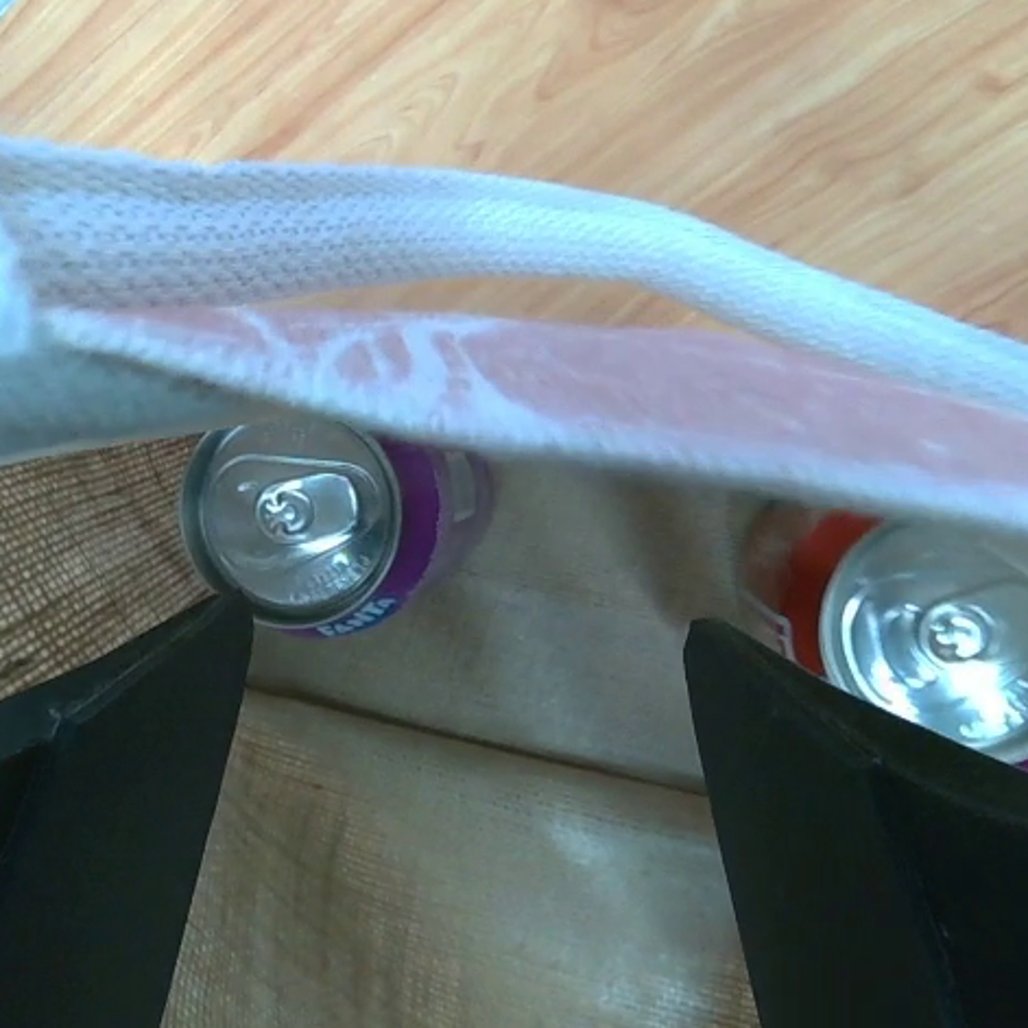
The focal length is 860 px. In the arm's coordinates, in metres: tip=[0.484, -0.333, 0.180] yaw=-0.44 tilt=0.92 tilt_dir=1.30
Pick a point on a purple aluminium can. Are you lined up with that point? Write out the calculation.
Purple aluminium can: pixel (328, 520)
Going straight down, the gripper lands at: (564, 582)
Gap right in the image ≈ -0.041 m
Gap up in the image ≈ 0.018 m
Image right, in the arm's axes = (cos(yaw), sin(yaw)) = (cos(-0.44), sin(-0.44)) = (0.905, -0.426)
Image up, in the arm's axes = (-sin(yaw), cos(yaw)) = (0.426, 0.905)
Move = gap right × image right + gap up × image up = -0.041 × (0.905, -0.426) + 0.018 × (0.426, 0.905) = (-0.029, 0.034) m
New position = tip + move = (0.484, -0.333) + (-0.029, 0.034) = (0.455, -0.299) m
Length of the move = √((-0.029)² + 0.034²) = 0.045 m
Lined up (within 0.02 m)? 0.045 ≥ 0.02, so no
